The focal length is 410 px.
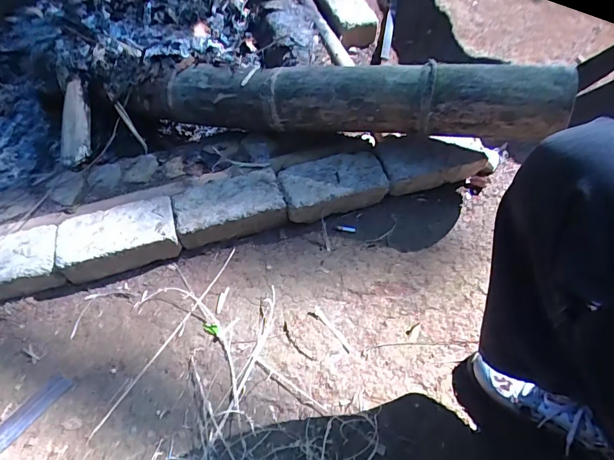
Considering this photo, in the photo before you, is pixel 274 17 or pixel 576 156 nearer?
pixel 576 156

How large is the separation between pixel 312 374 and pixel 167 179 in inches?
19.27

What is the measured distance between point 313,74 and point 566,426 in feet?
2.26

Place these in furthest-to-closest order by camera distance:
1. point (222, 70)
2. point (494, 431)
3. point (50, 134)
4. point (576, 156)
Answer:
point (50, 134), point (222, 70), point (494, 431), point (576, 156)

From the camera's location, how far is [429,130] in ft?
2.42

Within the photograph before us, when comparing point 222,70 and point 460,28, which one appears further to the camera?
point 460,28

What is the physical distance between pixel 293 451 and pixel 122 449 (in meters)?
0.26

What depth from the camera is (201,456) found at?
59.3cm

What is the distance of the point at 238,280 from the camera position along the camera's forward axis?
2.498ft

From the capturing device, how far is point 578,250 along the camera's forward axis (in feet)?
1.05

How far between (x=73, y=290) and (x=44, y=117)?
55.4cm

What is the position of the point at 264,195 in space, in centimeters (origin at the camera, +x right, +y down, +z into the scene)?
(-8.2, -6.6, 78.8)

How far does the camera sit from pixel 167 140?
3.248 ft

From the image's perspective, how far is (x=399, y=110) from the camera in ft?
2.39

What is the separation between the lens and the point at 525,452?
1.880ft

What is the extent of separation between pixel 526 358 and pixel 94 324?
2.262 ft

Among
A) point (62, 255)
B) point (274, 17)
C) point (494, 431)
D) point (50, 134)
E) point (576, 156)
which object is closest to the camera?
point (576, 156)

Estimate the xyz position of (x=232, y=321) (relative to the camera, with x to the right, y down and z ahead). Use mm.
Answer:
(-131, 161, 714)

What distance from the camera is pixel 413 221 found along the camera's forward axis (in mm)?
814

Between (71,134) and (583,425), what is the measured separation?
1061 mm

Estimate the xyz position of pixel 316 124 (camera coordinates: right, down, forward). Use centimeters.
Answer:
(1.8, -20.9, 80.5)

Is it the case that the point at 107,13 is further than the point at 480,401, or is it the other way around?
the point at 107,13

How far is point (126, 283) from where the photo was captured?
760 millimetres
